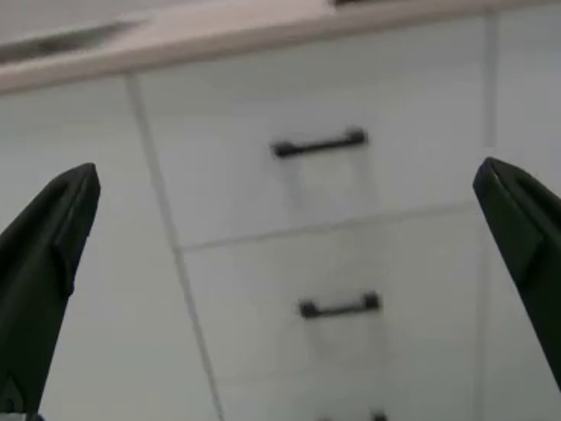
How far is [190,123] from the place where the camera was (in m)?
0.525

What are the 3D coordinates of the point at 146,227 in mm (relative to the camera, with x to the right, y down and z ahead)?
(-157, 20, 570)

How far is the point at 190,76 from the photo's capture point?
50.5cm

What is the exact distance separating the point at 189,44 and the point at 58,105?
0.502 feet

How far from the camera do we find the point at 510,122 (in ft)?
1.810

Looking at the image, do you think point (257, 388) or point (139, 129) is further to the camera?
point (257, 388)

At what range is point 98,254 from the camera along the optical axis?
58.1cm

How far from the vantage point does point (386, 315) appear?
0.647 m

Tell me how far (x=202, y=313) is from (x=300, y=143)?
0.249 meters

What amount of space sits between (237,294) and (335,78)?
28.2cm

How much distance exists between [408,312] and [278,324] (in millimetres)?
167

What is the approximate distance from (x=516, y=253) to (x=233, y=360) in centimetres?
59.1

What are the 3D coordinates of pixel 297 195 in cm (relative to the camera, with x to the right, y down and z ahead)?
(1.7, -1.6, 56.8)

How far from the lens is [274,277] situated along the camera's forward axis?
2.001ft

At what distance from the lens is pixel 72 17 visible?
99.1cm

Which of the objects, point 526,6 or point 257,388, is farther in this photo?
point 257,388

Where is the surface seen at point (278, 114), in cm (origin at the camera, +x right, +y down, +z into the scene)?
(-0.3, -10.1, 52.8)

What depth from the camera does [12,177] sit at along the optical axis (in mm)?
536

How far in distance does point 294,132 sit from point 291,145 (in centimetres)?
1.5

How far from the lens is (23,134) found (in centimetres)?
51.7
